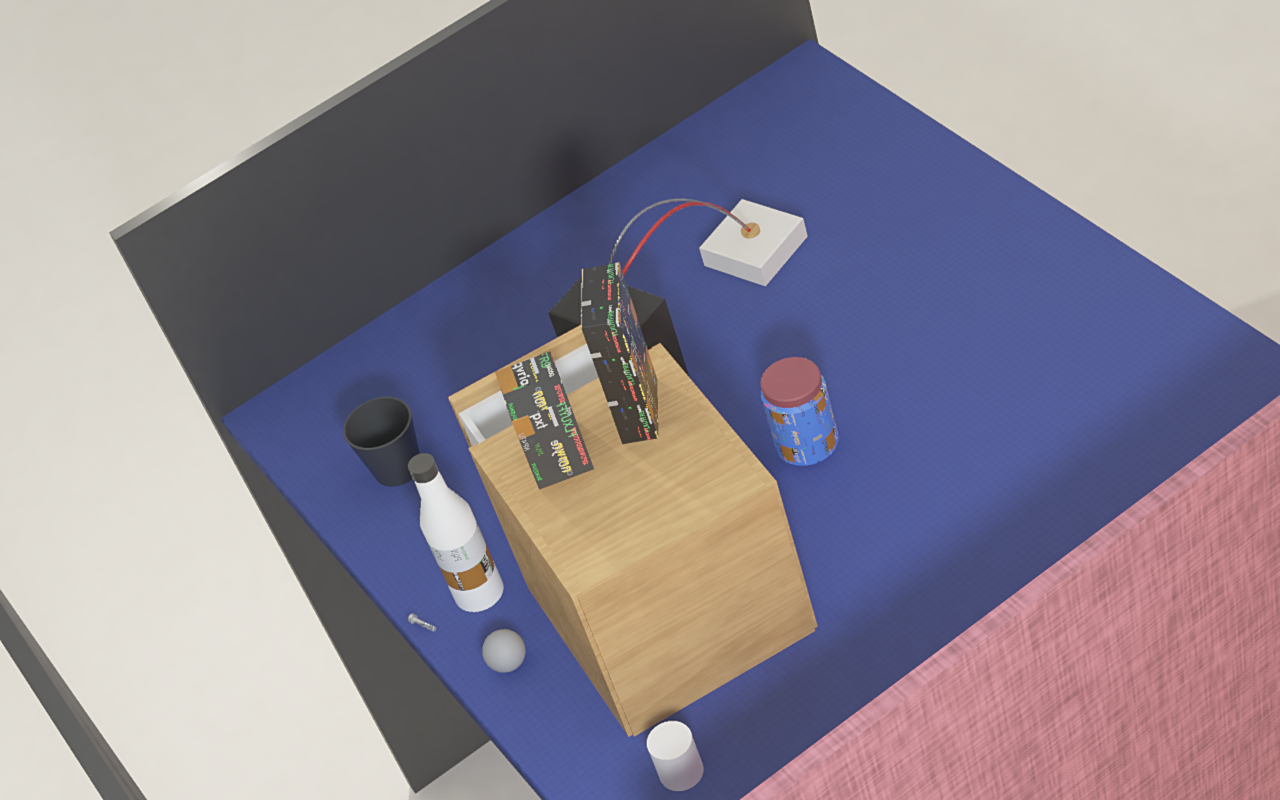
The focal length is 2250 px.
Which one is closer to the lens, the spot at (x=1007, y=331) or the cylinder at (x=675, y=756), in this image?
cylinder at (x=675, y=756)

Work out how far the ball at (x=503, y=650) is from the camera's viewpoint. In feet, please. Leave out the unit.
8.3

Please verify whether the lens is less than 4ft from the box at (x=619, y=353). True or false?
false

